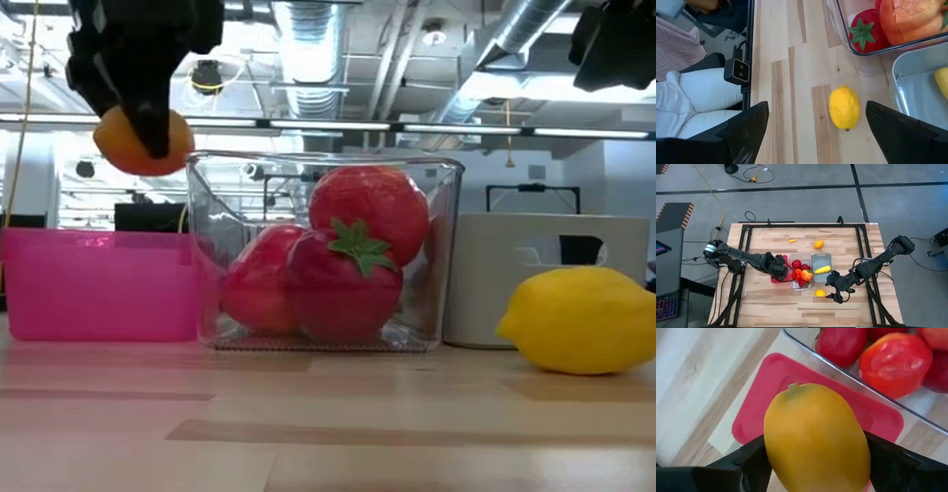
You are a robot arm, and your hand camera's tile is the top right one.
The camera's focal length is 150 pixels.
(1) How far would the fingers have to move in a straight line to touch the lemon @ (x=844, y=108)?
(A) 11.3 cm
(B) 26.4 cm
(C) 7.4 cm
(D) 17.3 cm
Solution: A
